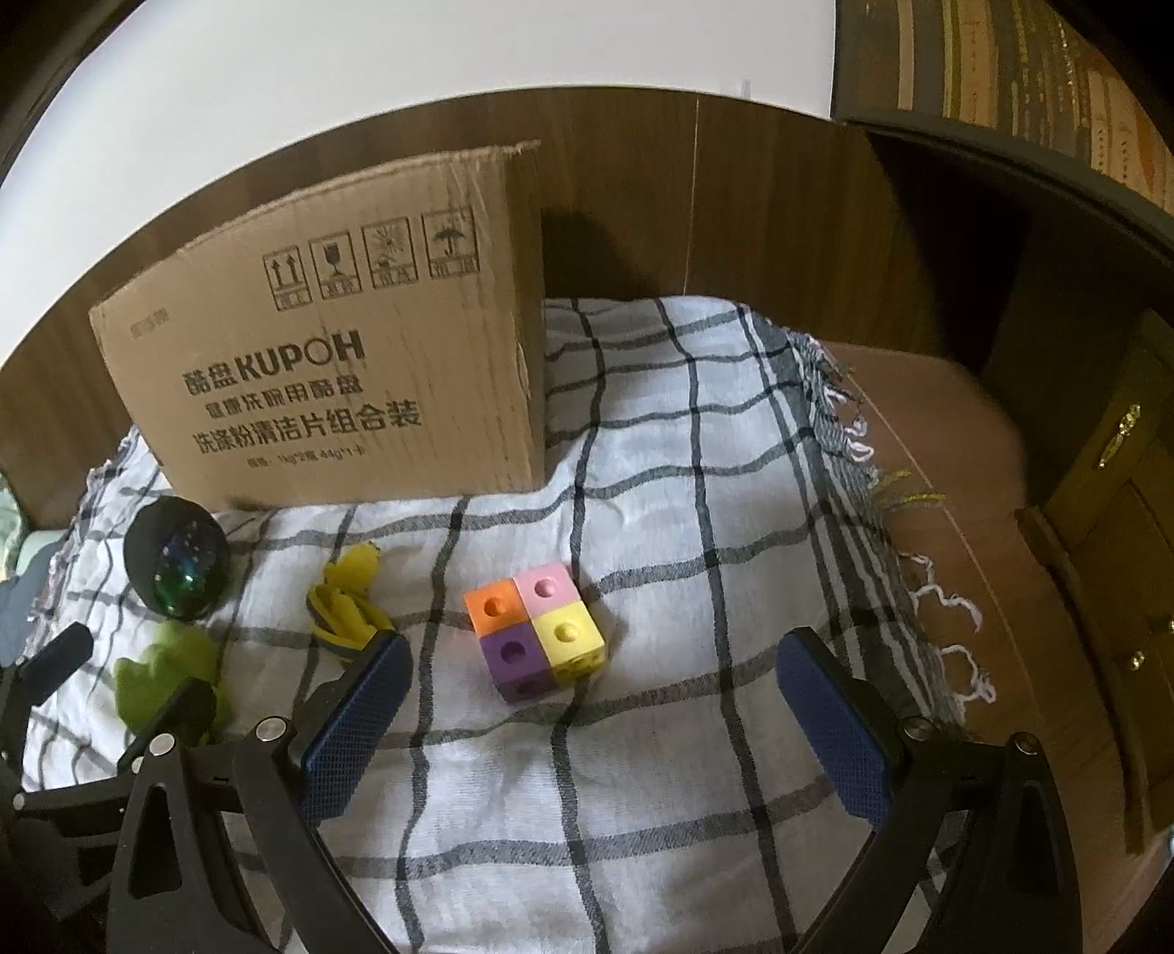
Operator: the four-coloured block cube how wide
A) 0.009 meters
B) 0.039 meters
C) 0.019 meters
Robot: B)
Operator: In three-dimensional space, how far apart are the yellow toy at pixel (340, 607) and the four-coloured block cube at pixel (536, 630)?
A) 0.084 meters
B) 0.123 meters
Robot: A)
